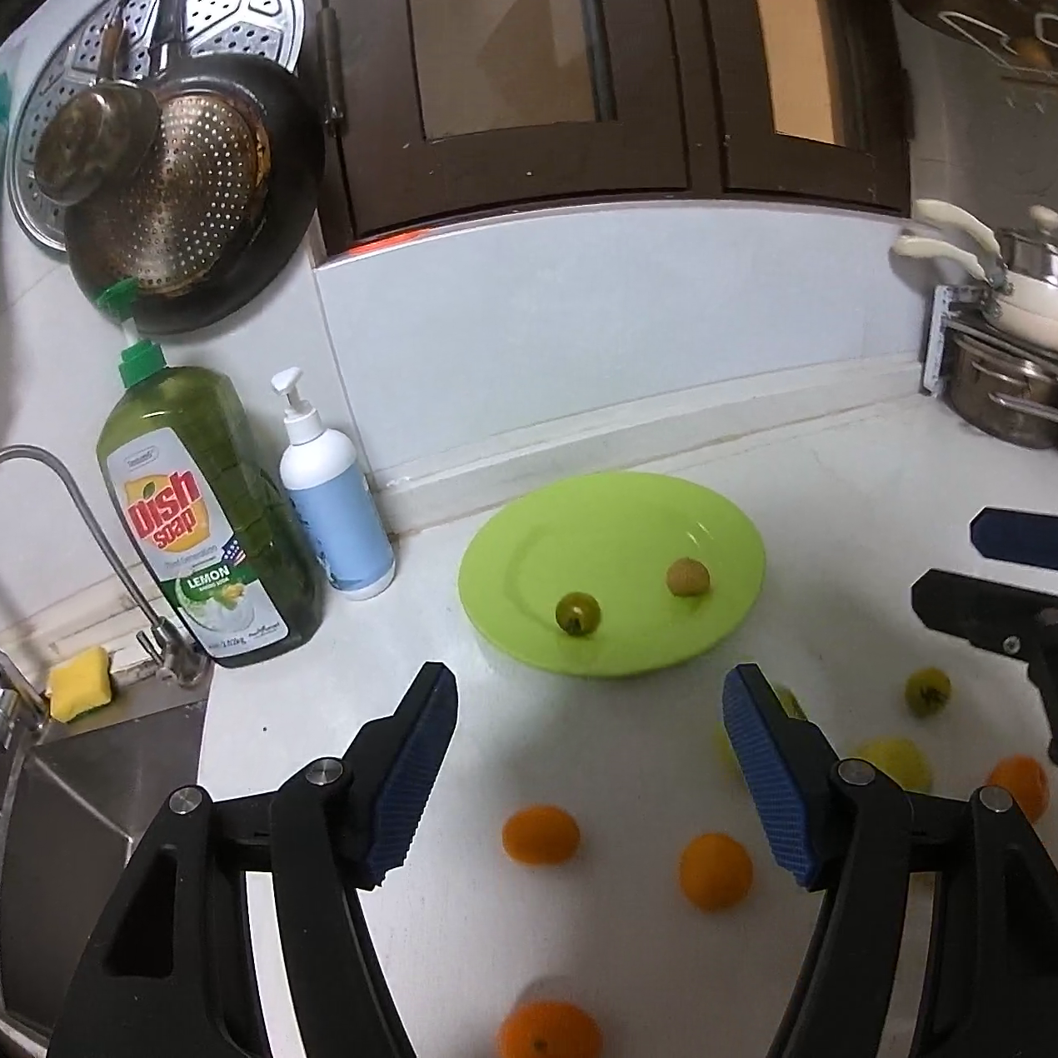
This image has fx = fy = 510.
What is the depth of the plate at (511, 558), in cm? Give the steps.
Real span ≈ 21.9 cm
Edge pixels: (457, 575), (765, 575)
Span in the image = 765 - 457 = 308 px
Distance from the camera = focal length * real span / span in the image = 510 * 21.9 / 308 = 36.3 cm
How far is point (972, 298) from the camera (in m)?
0.522
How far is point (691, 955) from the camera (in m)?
0.168
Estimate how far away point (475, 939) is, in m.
0.182
